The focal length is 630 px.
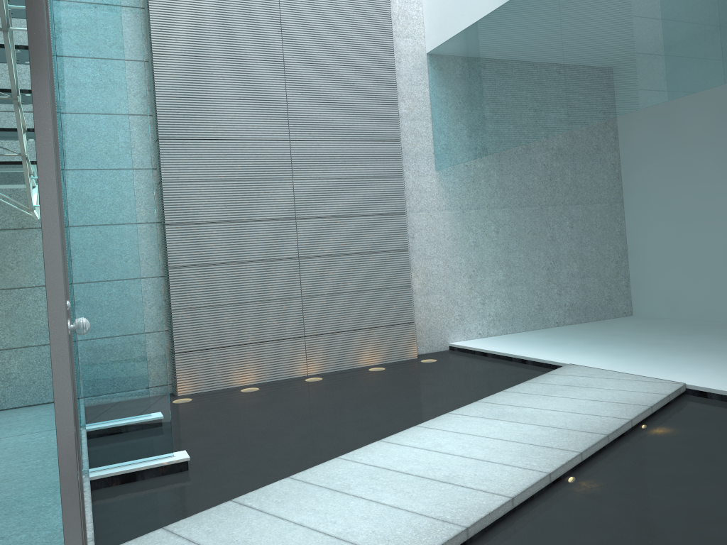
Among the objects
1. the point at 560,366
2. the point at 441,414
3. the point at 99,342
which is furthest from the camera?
the point at 560,366

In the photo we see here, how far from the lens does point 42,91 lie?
1074 millimetres

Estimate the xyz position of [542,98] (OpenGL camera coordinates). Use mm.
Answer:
(1252, 1065, -4394)

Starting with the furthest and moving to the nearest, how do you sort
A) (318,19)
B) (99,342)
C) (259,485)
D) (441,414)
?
(318,19)
(441,414)
(99,342)
(259,485)

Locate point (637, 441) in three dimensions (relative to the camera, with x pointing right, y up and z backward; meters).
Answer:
(1.20, -0.84, -2.76)

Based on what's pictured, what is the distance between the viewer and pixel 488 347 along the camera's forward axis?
5.30 m

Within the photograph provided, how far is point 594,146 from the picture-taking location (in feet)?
21.5

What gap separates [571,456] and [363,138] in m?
3.37

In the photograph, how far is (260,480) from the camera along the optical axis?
2639mm

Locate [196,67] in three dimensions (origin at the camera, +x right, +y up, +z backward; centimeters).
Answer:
(-124, 136, -467)

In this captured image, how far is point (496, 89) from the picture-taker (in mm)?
4853

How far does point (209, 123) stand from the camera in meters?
4.71

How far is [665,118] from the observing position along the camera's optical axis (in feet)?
20.2

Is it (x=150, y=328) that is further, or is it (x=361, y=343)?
(x=361, y=343)

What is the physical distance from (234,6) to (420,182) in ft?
6.98

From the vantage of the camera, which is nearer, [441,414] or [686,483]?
[686,483]

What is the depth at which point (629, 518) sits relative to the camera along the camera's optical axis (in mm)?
2014

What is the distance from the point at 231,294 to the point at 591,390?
2602 mm

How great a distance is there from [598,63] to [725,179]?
2525 mm

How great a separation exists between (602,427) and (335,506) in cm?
134

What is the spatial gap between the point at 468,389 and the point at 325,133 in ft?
7.65

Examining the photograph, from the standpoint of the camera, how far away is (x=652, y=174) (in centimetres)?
633

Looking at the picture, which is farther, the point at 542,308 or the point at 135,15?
the point at 542,308
